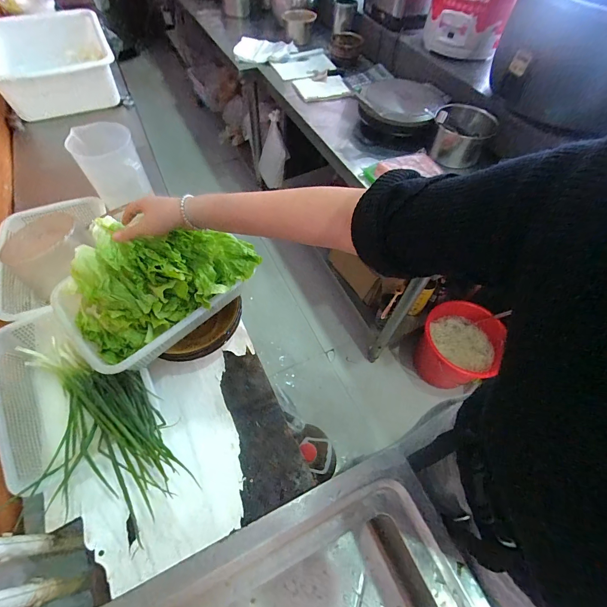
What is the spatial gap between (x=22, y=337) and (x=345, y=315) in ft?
3.809

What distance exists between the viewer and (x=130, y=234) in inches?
17.67

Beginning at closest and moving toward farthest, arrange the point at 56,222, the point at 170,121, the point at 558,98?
the point at 56,222
the point at 558,98
the point at 170,121

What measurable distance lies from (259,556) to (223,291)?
1.315 feet

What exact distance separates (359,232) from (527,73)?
85.9 centimetres

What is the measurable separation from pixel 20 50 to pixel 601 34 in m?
1.666

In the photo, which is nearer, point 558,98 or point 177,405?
point 177,405

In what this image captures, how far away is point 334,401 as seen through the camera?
1390mm

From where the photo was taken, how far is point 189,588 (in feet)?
1.448

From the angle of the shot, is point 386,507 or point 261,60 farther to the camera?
point 261,60

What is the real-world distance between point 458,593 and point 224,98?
2313 millimetres

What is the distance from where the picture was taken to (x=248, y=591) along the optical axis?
1.463 feet

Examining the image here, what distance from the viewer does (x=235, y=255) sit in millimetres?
551

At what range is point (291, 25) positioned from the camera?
1.316 m

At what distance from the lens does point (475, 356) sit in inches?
48.72

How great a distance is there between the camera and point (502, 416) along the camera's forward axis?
0.410 metres

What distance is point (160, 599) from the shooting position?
0.434 metres

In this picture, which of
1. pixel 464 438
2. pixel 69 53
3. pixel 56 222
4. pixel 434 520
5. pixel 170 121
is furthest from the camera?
pixel 170 121

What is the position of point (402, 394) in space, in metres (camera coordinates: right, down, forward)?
(0.433, 0.402, 1.395)

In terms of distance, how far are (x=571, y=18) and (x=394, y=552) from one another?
1.208m

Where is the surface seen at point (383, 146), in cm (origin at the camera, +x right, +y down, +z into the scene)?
(25.9, -50.7, 103.6)

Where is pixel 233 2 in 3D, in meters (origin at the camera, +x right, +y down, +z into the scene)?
(-0.308, -1.320, 1.407)

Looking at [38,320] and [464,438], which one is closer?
[464,438]
